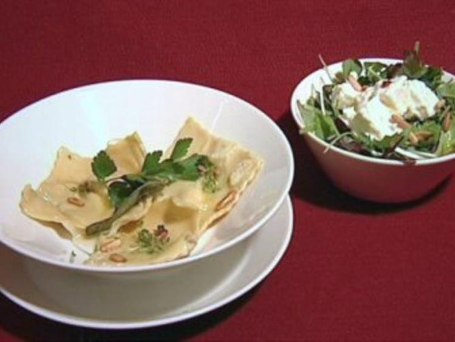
How much distance separates the camera from the white cheese at (384,105), in cm?
Answer: Approximately 91.6 cm
Check whether pixel (338,226) lies at a greater depth than pixel (155,32).
Answer: No
Need depth of pixel (224,143) from the camera. Report lengths in cm.
Answer: Approximately 90.8 cm
